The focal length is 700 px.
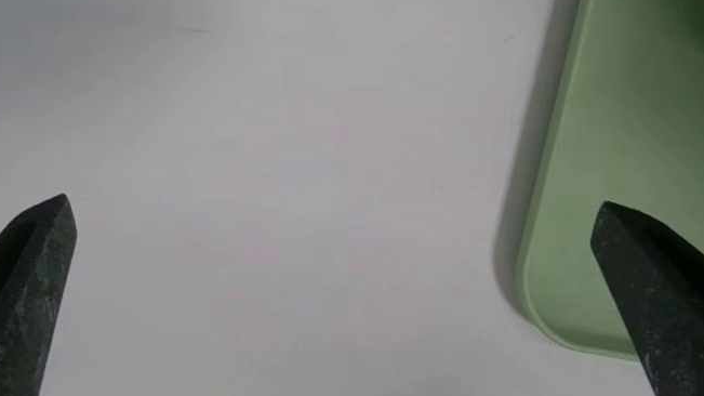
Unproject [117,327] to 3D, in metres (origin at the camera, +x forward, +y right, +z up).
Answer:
(0.268, -0.094, -0.052)

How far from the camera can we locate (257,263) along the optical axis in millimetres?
278

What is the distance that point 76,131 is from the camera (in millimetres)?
260

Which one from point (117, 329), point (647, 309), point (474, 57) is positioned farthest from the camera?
point (474, 57)

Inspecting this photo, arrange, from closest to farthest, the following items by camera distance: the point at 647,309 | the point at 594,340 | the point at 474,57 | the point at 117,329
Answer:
the point at 647,309 < the point at 117,329 < the point at 474,57 < the point at 594,340

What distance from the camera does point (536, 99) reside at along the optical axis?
0.978 ft

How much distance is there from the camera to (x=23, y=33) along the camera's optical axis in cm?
25.3

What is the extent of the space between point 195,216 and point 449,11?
130mm

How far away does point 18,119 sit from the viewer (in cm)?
25.5

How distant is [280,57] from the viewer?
27.5 centimetres

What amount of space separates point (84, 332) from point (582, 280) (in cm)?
20.9

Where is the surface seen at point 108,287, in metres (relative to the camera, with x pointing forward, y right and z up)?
(0.266, -0.096, -0.035)

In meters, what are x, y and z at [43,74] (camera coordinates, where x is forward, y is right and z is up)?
(0.256, -0.117, 0.047)

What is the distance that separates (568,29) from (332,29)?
98mm

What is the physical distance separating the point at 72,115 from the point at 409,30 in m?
0.135

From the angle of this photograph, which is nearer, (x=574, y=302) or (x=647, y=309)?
(x=647, y=309)

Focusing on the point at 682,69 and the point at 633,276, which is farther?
the point at 682,69

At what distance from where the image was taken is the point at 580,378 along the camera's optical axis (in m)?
0.313

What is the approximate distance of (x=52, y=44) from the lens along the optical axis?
0.256 m

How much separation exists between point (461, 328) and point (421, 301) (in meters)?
0.022

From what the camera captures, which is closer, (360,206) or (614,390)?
(360,206)

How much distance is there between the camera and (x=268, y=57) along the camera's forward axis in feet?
0.898

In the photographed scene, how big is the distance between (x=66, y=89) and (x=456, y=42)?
0.154 m
